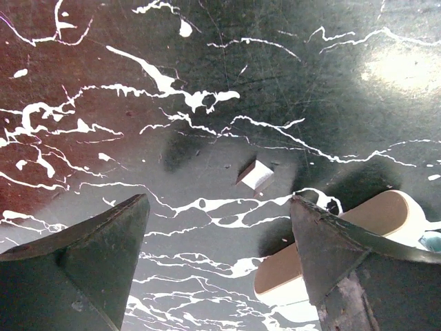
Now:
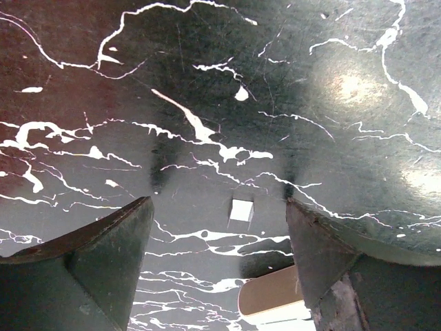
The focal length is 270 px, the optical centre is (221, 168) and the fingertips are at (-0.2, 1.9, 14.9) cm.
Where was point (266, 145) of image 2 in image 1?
[228, 82]
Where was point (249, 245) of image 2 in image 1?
[252, 212]
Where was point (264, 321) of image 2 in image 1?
[283, 302]
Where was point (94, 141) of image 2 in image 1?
[78, 114]
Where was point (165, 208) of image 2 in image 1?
[156, 177]
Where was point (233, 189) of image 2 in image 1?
[213, 143]
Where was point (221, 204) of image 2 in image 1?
[206, 163]
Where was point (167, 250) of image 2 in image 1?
[173, 228]
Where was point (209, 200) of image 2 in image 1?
[194, 160]
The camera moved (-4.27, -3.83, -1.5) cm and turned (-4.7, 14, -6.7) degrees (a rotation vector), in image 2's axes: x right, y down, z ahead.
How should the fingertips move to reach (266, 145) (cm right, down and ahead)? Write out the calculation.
Same point in image 1: (228, 82)
Lens distortion: small
Corrected for the turn = (228, 82) rotated by (4.7, -14, 6.7) degrees = (172, 52)
Shift in x = 172 - 266 = -94 px
Pixels from centre = 172 - 221 = -49 px
Depth = (focal length * move right - pixels from centre * move ahead) / shift = (270 * (-4.27) - (-49) * (-1.5)) / (-94) = (-1152.9 - 73.5) / (-94) = -1226.4 / (-94) = 13.0 cm
Right of the camera = (x - centre x) * depth / focal length = (266 - 221) * 13.0 / 270 = 2.2 cm
Down from the camera = (y - centre y) * depth / focal length = (145 - 168) * 13.0 / 270 = -1.1 cm
From the fingertips = (right, down, depth) - fingertips = (2.2, -1.1, 13.0) - (-0.2, 1.9, 14.9) = (2.4, -3.0, -1.9) cm
Is that point where the fingertips would close? no
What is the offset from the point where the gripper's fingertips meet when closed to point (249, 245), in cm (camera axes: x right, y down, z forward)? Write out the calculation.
Same point in image 1: (252, 212)
Lens distortion: small
Corrected for the turn = (252, 212) rotated by (4.7, -14, 6.7) degrees = (182, 189)
Shift in x = 182 - 249 = -67 px
Pixels from centre = 182 - 221 = -39 px
Depth = (focal length * move right - pixels from centre * move ahead) / shift = (270 * (-4.27) - (-39) * (-1.5)) / (-67) = (-1152.9 - 58.5) / (-67) = -1211.4 / (-67) = 18.1 cm
Right of the camera = (x - centre x) * depth / focal length = (249 - 221) * 18.1 / 270 = 1.9 cm
Down from the camera = (y - centre y) * depth / focal length = (245 - 168) * 18.1 / 270 = 5.2 cm
From the fingertips = (right, down, depth) - fingertips = (1.9, 5.2, 18.1) - (-0.2, 1.9, 14.9) = (2.1, 3.3, 3.2) cm
Is that point where the fingertips would close? no
